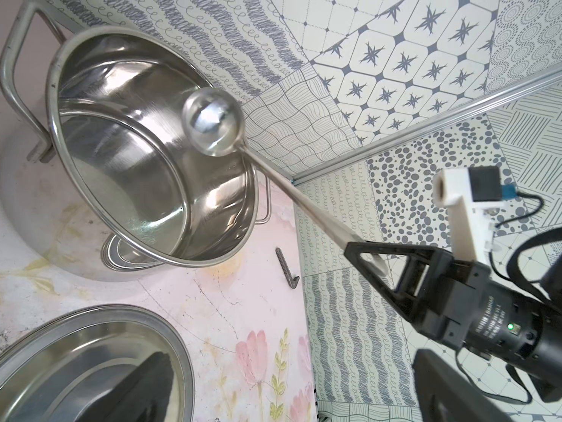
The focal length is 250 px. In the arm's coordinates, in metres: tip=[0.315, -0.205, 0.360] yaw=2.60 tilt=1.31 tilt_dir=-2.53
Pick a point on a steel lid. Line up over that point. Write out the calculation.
Steel lid: pixel (26, 397)
Going straight down, the gripper lands at: (6, 393)
Gap right in the picture ~ 0.015 m
Gap up in the picture ~ -0.002 m
Picture right, in the arm's axes = (cos(yaw), sin(yaw)) = (cos(2.60), sin(2.60)) = (-0.857, 0.516)
Picture up, in the arm's axes = (-sin(yaw), cos(yaw)) = (-0.516, -0.857)
Move = gap right * picture right + gap up * picture up = 0.015 * (-0.857, 0.516) + (-0.002) * (-0.516, -0.857) = (-0.012, 0.009) m
Goal = tip + move = (0.315, -0.205) + (-0.012, 0.009) = (0.303, -0.196) m
Distance to move = sqrt((-0.012)**2 + 0.009**2) = 0.015 m
Lined up already (within 0.02 m)? 0.015 < 0.02, so yes
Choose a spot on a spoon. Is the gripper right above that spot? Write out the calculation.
Spoon: pixel (212, 117)
Going straight down, the gripper lands at: (6, 393)
Gap right in the picture ~ 0.007 m
Gap up in the picture ~ 0.250 m
Picture right, in the arm's axes = (cos(yaw), sin(yaw)) = (cos(2.60), sin(2.60)) = (-0.857, 0.516)
Picture up, in the arm's axes = (-sin(yaw), cos(yaw)) = (-0.516, -0.857)
Move = gap right * picture right + gap up * picture up = 0.007 * (-0.857, 0.516) + 0.250 * (-0.516, -0.857) = (-0.135, -0.211) m
Goal = tip + move = (0.315, -0.205) + (-0.135, -0.211) = (0.180, -0.416) m
Distance to move = sqrt((-0.135)**2 + (-0.211)**2) = 0.250 m
Lined up (within 0.02 m)? 0.250 >= 0.02, so no
